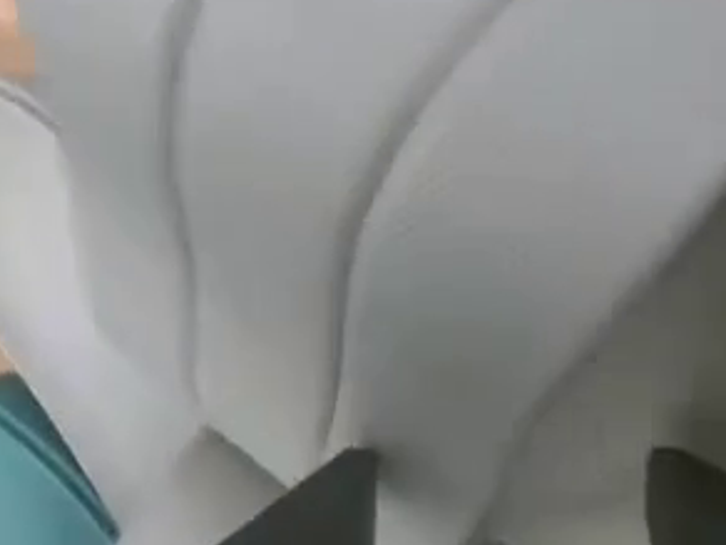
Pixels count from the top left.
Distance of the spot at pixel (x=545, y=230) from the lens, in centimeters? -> In this image, the depth of the spot at pixel (x=545, y=230) is roughly 8.8 centimeters.
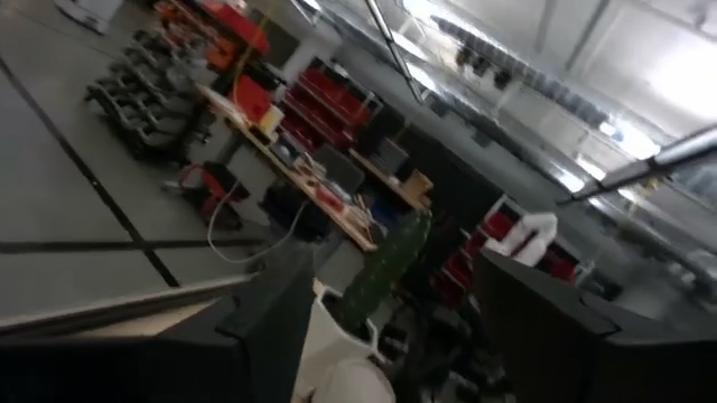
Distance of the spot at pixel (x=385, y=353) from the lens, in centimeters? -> In this image, the depth of the spot at pixel (x=385, y=353) is roughly 65.3 centimeters.
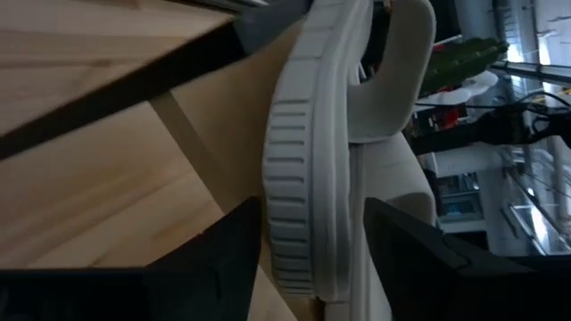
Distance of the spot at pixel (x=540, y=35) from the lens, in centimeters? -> In this image, the depth of the spot at pixel (x=540, y=35) is roughly 369.3 centimeters.
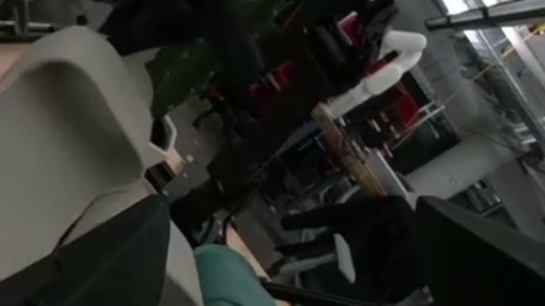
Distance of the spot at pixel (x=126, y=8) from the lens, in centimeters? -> In this image, the depth of the spot at pixel (x=126, y=8) is roughly 36.7 centimeters.
